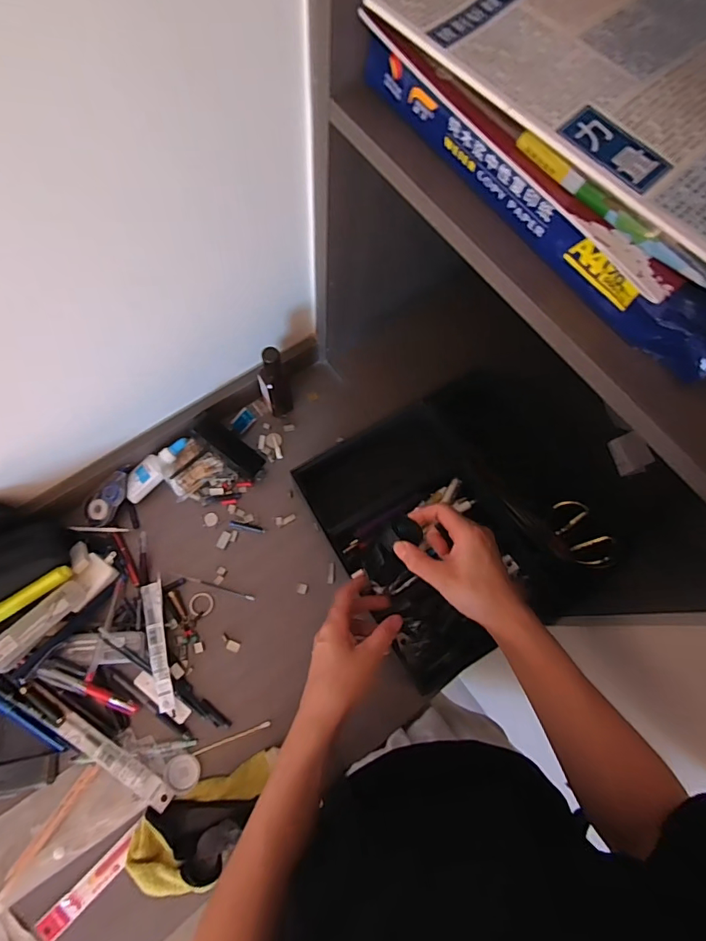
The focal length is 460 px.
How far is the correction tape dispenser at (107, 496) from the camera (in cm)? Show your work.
Opposite edges: (130, 468), (85, 517)
Physical span ~ 9.0 cm
Span in the image = sqrt((130 - 85)**2 + (517 - 468)**2) = 67 px
Depth = focal length * physical span / span in the image = 460 * 9.0 / 67 = 61.8 cm
